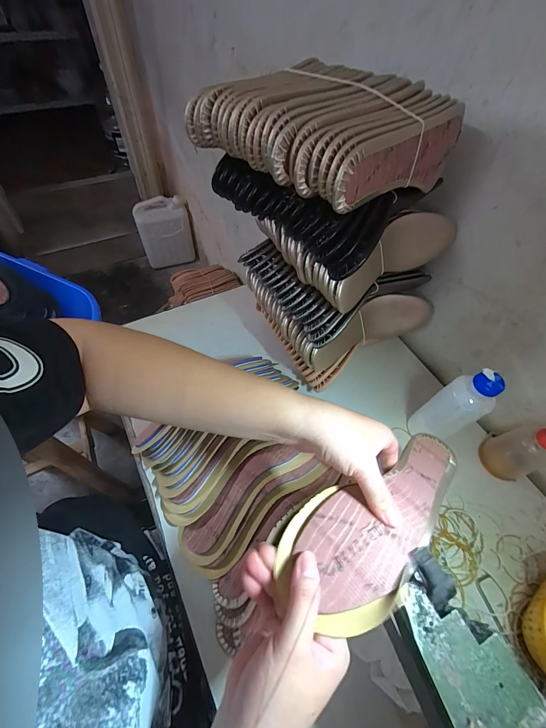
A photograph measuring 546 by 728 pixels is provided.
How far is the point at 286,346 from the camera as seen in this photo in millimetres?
552

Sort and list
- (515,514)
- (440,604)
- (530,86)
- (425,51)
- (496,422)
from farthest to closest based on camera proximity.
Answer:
(496,422) → (515,514) → (425,51) → (530,86) → (440,604)

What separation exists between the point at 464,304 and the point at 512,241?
0.112 metres

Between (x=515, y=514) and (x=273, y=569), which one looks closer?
(x=273, y=569)

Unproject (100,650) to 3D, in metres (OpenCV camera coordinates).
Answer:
(-0.124, 0.205, 0.223)

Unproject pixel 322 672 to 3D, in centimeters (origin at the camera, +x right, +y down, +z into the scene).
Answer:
(3.5, 21.5, 21.6)

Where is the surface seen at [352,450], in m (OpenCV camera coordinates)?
(0.066, 0.072, 0.260)

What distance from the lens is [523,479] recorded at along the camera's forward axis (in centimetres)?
48.5

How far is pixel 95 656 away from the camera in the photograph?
21.8cm

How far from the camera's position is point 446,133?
0.292 metres

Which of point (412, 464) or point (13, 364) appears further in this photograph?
point (412, 464)

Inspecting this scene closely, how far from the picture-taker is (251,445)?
44.3 cm

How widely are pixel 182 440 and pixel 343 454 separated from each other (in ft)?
0.875

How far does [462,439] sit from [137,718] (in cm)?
52.1

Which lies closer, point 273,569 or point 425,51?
point 273,569

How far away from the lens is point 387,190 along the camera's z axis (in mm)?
301

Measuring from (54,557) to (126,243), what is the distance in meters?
1.796

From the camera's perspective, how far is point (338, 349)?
489 mm

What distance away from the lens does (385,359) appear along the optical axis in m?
0.600

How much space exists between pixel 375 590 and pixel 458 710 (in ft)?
0.275

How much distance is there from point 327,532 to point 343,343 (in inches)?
11.46

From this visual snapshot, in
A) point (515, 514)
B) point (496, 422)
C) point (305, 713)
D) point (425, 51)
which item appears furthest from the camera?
point (496, 422)

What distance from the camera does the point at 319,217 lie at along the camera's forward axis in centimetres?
30.9
